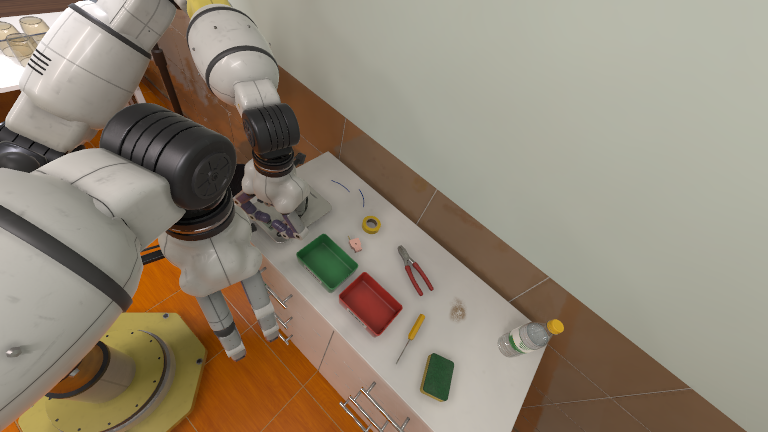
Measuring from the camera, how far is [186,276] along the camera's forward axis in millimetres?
383

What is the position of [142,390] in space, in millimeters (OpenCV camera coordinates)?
(-913, 660, 1121)

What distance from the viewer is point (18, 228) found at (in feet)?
0.557

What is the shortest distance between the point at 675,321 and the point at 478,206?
0.505 meters

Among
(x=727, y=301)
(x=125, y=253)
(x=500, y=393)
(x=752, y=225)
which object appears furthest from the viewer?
(x=500, y=393)

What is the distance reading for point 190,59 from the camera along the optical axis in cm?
155.6

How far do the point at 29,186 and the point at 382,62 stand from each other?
769mm

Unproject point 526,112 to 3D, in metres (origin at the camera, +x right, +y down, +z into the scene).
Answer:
(0.308, -0.223, 0.640)

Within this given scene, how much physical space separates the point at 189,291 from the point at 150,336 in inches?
45.93

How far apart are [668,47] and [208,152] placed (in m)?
0.664

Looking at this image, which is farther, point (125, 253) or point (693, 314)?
point (693, 314)

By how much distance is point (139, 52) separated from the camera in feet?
2.215

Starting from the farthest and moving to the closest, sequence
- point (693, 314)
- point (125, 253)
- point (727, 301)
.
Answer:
point (693, 314)
point (727, 301)
point (125, 253)

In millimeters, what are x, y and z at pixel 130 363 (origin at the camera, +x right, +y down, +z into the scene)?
(-959, 558, 1121)

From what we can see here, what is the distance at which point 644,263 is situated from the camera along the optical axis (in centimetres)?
64.8

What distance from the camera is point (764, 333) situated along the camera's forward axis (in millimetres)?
575

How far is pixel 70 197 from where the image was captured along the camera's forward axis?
0.663 feet

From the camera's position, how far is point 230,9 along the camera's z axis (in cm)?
56.4

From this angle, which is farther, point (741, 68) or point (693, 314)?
point (693, 314)

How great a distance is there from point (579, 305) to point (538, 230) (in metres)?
0.251

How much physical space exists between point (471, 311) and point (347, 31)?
0.892 meters

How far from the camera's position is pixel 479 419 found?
741 mm

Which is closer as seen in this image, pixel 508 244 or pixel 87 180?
pixel 87 180
